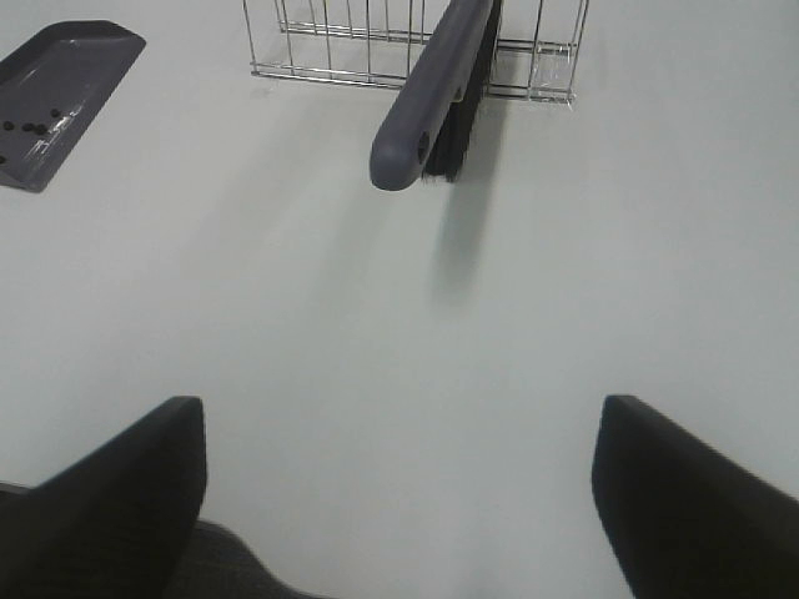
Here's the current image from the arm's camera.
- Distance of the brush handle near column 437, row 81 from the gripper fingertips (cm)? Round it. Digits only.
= 29
